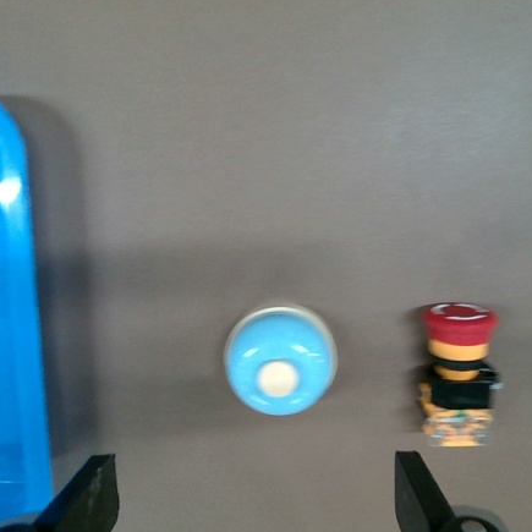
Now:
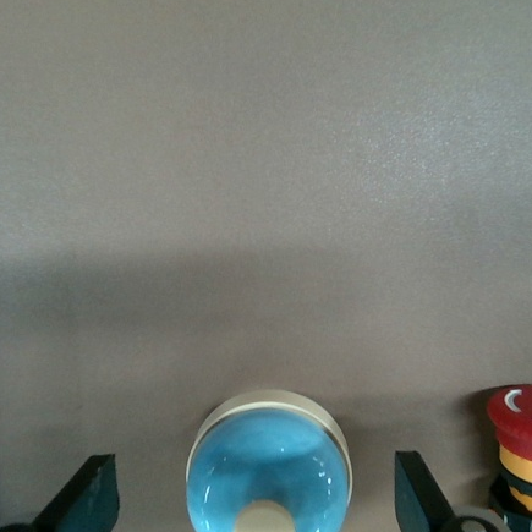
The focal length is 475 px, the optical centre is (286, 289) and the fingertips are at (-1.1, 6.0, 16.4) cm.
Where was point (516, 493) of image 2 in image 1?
[441, 369]
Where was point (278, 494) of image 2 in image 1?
[287, 358]
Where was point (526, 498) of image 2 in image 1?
[446, 370]
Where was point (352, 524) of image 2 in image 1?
[336, 394]
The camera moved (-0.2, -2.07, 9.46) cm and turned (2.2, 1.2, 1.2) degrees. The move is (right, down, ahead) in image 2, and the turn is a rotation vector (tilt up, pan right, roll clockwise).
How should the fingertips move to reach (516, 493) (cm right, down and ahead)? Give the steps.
In image 1: (441, 369)
Lens distortion: small
With the camera's turn undone = (441, 369) rotated by (-2.2, -1.2, -1.2) degrees = (433, 384)
Shift in y = 384 - 493 = -109 px
Pixels from centre = 384 - 289 = 95 px
Depth = (focal length × move down - pixels from centre × move ahead) / shift = (475 × (-2.07) - 95 × 9.46) / (-109) = (-983.25 - 898.7) / (-109) = -1881.95 / (-109) = 17.3 cm
Right of the camera = (x - centre x) × depth / focal length = (516 - 286) × 17.3 / 475 = 8.4 cm
Down from the camera = (y - centre y) × depth / focal length = (493 - 289) × 17.3 / 475 = 7.4 cm
From the fingertips = (right, down, depth) - fingertips = (8.4, 7.4, 17.3) - (-1.1, 6.0, 16.4) = (9.5, 1.4, 0.9) cm
Between the fingers? no
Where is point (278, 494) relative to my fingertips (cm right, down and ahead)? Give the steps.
In image 1: (287, 358)
Lens distortion: small
With the camera's turn undone = (287, 358) rotated by (-2.2, -1.2, -1.2) degrees = (279, 377)
Shift in y = 377 - 494 = -117 px
Pixels from centre = 377 - 289 = 88 px
Depth = (focal length × move down - pixels from centre × move ahead) / shift = (475 × (-2.07) - 88 × 9.46) / (-117) = (-983.25 - 832.48) / (-117) = -1815.73 / (-117) = 15.5 cm
Right of the camera = (x - centre x) × depth / focal length = (278 - 286) × 15.5 / 475 = -0.3 cm
Down from the camera = (y - centre y) × depth / focal length = (494 - 289) × 15.5 / 475 = 6.7 cm
From the fingertips = (right, down, depth) - fingertips = (-0.3, 6.7, 15.5) - (-1.1, 6.0, 16.4) = (0.8, 0.7, -0.9) cm
Between the fingers? yes
